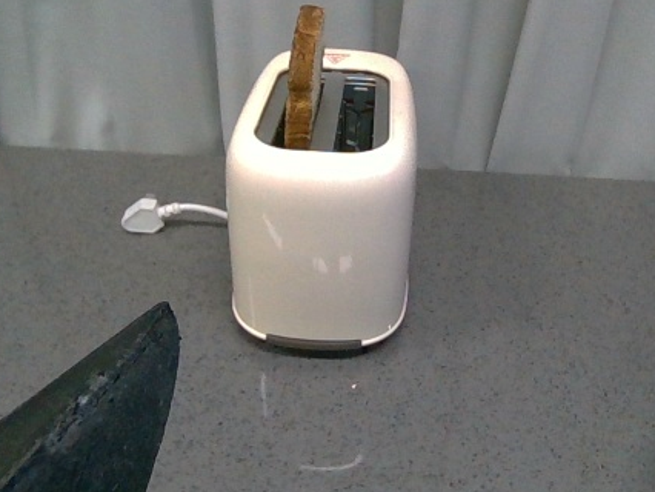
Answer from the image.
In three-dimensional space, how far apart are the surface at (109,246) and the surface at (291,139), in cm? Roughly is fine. The distance is about 26 cm.
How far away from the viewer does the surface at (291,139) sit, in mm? 398 mm or so.
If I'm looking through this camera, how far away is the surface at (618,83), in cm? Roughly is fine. That's 63 cm.
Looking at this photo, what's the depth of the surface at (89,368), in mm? The camera is 83 mm from the surface at (89,368).
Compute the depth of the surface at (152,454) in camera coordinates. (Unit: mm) Maybe 94 mm.
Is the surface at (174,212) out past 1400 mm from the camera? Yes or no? No.
